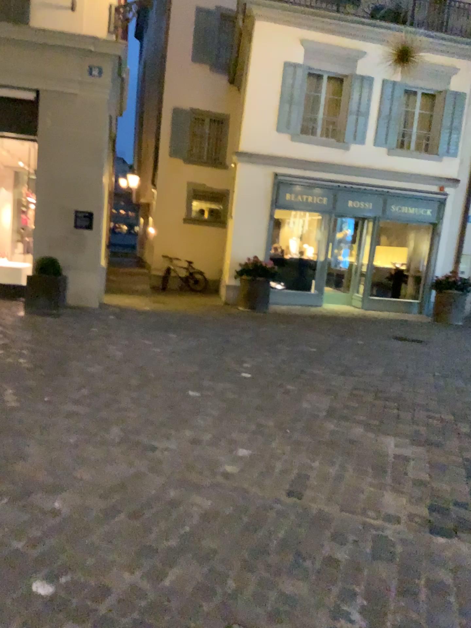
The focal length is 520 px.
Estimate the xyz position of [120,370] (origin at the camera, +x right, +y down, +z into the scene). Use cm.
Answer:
(-103, 57, 469)

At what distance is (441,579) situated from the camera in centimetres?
212

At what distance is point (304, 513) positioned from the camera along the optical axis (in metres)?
2.55

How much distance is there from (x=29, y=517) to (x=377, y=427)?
254 cm

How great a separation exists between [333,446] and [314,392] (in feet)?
3.83

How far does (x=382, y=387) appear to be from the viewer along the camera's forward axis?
4926 millimetres

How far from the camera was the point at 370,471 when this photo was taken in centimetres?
310

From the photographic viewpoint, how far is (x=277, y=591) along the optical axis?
1.94 metres

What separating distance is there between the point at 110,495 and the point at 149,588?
701 mm

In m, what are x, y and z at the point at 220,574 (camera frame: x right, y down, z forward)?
(-0.05, 1.03, 2.01)

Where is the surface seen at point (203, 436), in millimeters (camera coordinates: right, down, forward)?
(-202, 845, 3395)

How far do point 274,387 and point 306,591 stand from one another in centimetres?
266

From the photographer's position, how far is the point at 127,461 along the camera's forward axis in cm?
291

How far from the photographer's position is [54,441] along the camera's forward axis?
3.07m

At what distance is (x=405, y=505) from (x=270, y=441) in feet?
3.19

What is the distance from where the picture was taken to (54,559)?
197cm

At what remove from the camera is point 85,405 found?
3.76 metres
